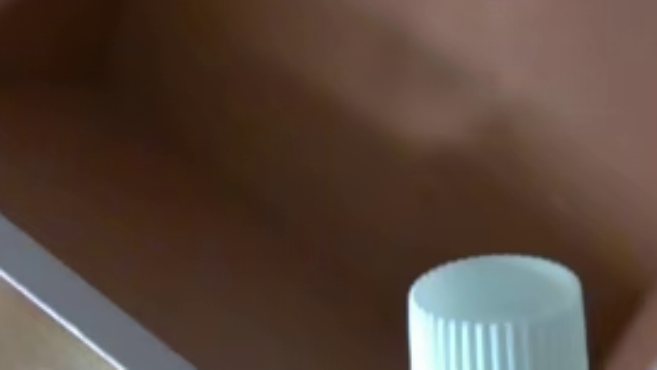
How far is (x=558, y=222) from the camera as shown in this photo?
0.224m

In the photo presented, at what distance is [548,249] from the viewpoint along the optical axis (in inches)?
8.91

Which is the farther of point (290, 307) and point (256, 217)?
point (256, 217)

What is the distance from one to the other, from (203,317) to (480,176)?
0.289 ft

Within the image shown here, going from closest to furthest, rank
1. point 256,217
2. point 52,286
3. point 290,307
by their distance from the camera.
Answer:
1. point 52,286
2. point 290,307
3. point 256,217

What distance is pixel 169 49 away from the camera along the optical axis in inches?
10.89

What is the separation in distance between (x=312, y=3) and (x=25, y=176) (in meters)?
0.094

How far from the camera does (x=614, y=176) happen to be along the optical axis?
0.213 metres

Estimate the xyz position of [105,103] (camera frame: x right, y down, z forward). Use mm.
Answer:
(-72, -26, 284)

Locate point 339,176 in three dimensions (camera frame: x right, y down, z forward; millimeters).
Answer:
(4, -2, 256)

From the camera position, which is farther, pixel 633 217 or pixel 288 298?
pixel 288 298

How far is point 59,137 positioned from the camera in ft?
0.836

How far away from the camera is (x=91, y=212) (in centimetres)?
23.3

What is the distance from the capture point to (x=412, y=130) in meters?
0.241

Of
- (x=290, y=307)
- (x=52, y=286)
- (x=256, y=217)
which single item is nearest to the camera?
(x=52, y=286)

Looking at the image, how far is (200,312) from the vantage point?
0.711 feet

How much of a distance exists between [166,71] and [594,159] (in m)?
0.144

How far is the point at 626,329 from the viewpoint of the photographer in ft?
0.700

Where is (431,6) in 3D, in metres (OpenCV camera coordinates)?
(0.030, -0.051, 0.229)

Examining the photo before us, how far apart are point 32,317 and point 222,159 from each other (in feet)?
0.436

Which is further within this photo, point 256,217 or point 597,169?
point 256,217

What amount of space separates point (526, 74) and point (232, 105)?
10.0cm

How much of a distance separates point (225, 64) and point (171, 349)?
10.3cm
